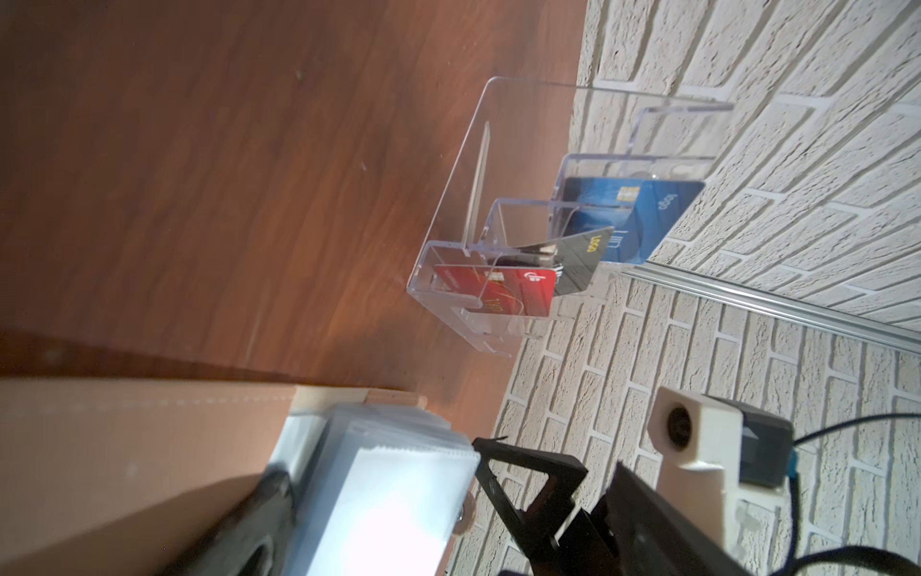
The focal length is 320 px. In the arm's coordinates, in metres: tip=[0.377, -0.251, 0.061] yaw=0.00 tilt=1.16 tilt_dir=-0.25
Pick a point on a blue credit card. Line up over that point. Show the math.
Blue credit card: pixel (660, 198)
Where the gripper would land: (331, 419)
Offset right in the image ≈ 0.119 m
Offset up in the image ≈ 0.040 m
Image right, in the arm's axes = (cos(yaw), sin(yaw)) = (cos(0.00), sin(0.00)) = (1.000, 0.000)
Image up, in the arm's axes = (-sin(yaw), cos(yaw)) = (0.000, 1.000)
Move = offset right · image right + offset up · image up = 0.119 · (1.000, 0.000) + 0.040 · (0.000, 1.000) = (0.119, 0.040) m
Goal = tip + move = (0.377, -0.251) + (0.119, 0.040) = (0.496, -0.211) m
Length of the move = √(0.119² + 0.040²) = 0.126 m
Lined up already (within 0.02 m)? 0.126 ≥ 0.02, so no
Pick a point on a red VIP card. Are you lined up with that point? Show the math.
Red VIP card: pixel (513, 291)
Where the gripper would land: (331, 419)
Offset right in the image ≈ 0.086 m
Offset up in the image ≈ 0.000 m
Image right, in the arm's axes = (cos(yaw), sin(yaw)) = (cos(0.00), sin(0.00)) = (1.000, 0.000)
Image up, in the arm's axes = (-sin(yaw), cos(yaw)) = (0.000, 1.000)
Move = offset right · image right + offset up · image up = 0.086 · (1.000, 0.000) + 0.000 · (0.000, 1.000) = (0.086, 0.000) m
Goal = tip + move = (0.377, -0.251) + (0.086, 0.000) = (0.463, -0.251) m
Length of the move = √(0.086² + 0.000²) = 0.086 m
Lined up (within 0.02 m)? 0.086 ≥ 0.02, so no
